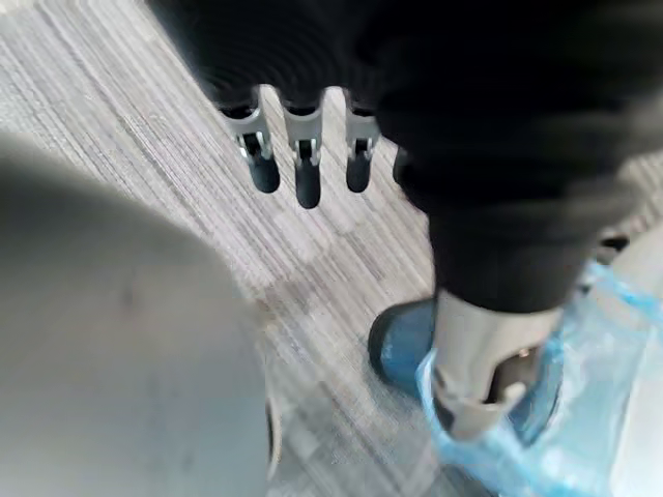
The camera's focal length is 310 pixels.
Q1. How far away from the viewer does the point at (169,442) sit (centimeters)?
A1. 9.9 cm from the camera.

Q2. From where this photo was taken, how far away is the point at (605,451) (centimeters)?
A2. Depth: 38.3 cm.

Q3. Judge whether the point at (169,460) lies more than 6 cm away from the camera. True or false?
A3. True

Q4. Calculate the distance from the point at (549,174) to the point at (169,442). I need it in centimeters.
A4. About 12.2 cm.

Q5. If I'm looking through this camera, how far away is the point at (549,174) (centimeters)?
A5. That's 4.5 cm.

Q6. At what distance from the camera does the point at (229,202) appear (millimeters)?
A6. 558 mm or so.

